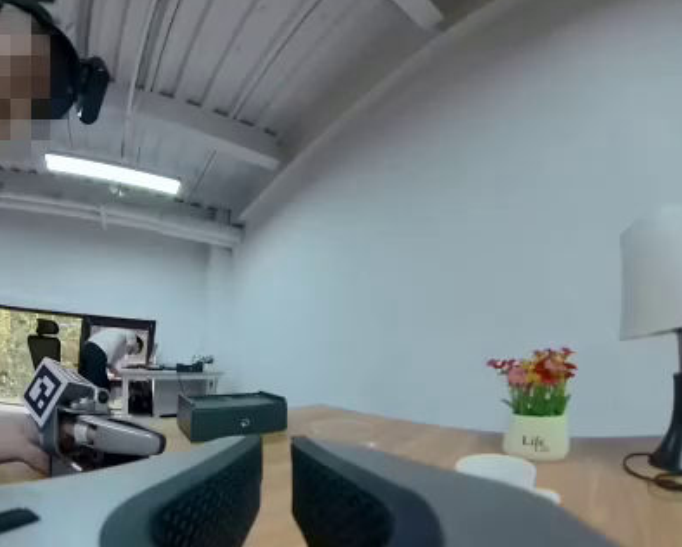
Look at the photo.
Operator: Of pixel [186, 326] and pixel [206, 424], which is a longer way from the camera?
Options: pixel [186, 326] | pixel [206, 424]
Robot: pixel [186, 326]
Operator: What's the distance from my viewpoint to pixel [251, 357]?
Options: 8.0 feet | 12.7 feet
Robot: 8.0 feet
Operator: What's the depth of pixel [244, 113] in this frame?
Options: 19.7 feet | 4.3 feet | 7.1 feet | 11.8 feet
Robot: 7.1 feet
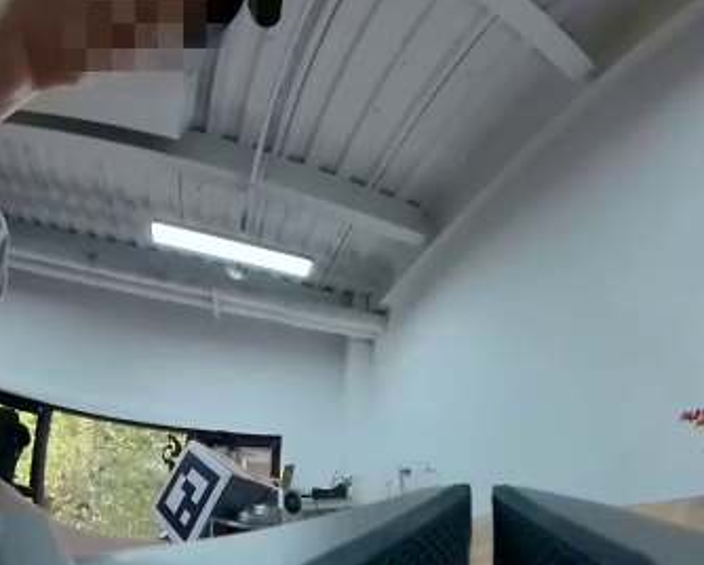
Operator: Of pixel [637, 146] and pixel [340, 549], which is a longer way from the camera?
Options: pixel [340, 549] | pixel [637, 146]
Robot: pixel [637, 146]
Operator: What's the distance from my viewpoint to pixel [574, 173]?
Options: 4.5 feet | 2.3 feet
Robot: 4.5 feet
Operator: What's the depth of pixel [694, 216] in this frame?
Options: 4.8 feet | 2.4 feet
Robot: 2.4 feet
